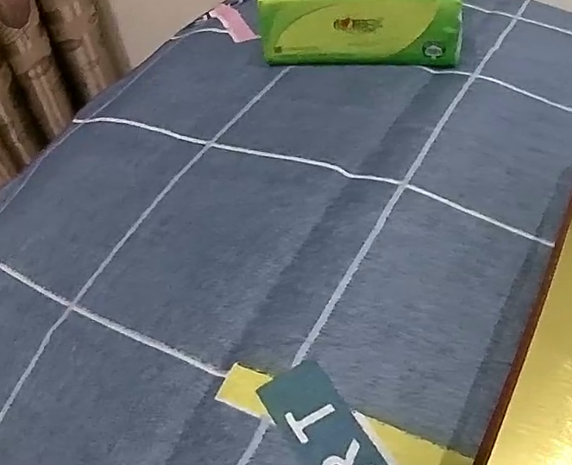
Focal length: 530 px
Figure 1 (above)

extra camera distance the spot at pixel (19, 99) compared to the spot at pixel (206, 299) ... 0.467 m
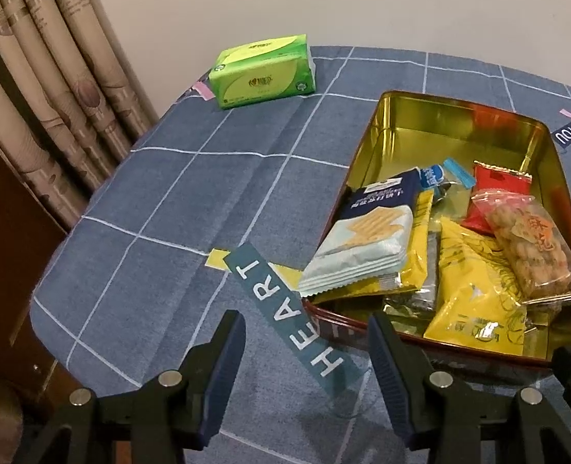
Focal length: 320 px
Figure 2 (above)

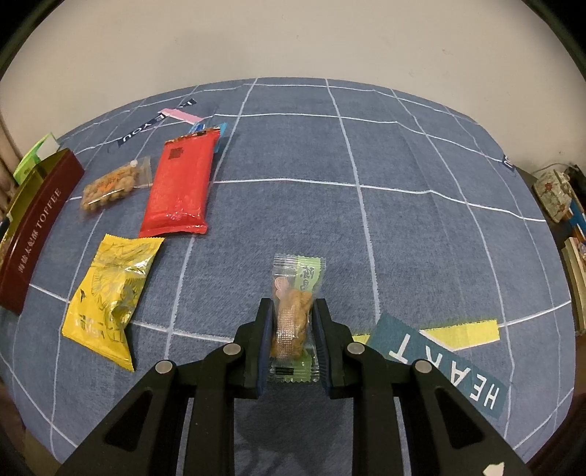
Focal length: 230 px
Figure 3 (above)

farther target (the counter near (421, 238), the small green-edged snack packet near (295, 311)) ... the counter
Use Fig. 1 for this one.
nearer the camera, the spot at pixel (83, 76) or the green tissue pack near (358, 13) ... the green tissue pack near (358, 13)
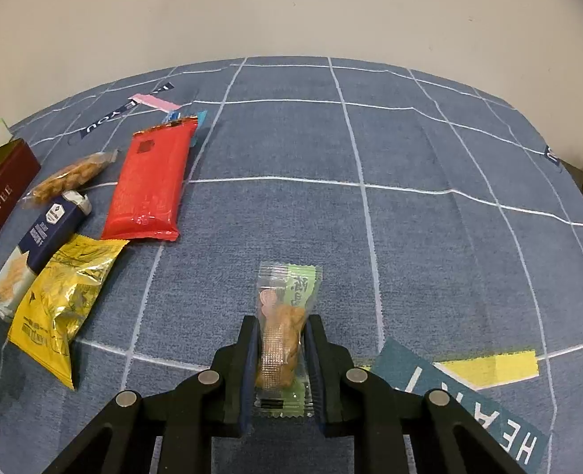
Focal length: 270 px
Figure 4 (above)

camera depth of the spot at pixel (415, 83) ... 0.311 m
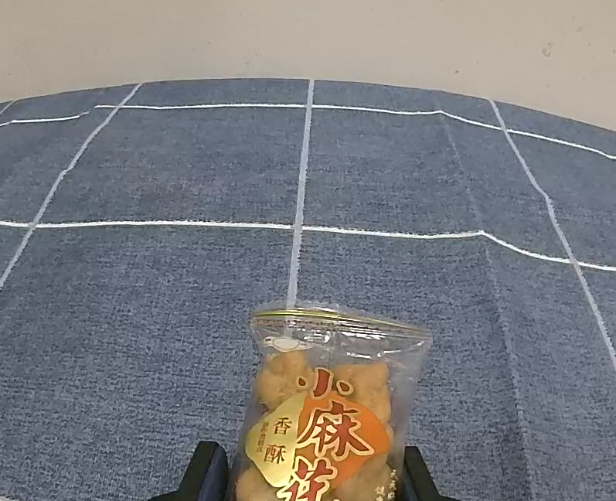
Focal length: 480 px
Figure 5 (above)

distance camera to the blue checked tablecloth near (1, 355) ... 0.143 m
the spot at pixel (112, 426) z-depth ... 0.125 m
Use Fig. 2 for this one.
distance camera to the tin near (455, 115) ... 0.265 m
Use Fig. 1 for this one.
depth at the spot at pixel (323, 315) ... 0.219 m
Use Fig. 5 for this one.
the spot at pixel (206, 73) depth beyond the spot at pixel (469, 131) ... 0.052 m
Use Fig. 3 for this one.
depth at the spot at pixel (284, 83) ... 0.303 m
